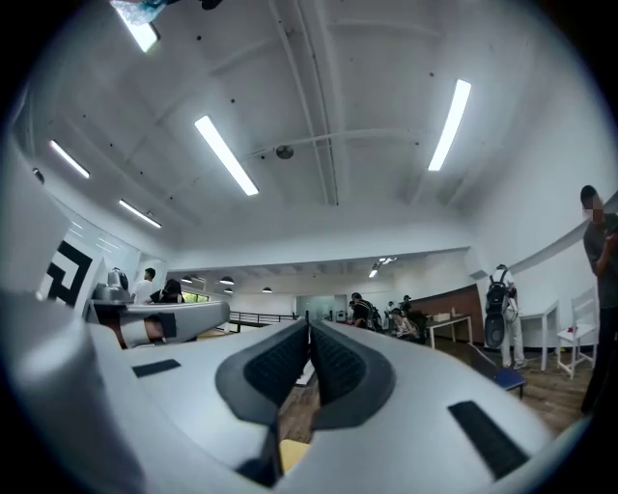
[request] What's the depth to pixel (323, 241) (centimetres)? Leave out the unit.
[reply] 301
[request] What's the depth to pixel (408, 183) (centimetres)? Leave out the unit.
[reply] 269
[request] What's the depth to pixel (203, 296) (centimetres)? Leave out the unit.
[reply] 625
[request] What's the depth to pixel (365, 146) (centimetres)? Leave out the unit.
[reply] 209
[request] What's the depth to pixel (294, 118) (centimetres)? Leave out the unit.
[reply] 174
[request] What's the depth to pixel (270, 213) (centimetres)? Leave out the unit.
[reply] 361
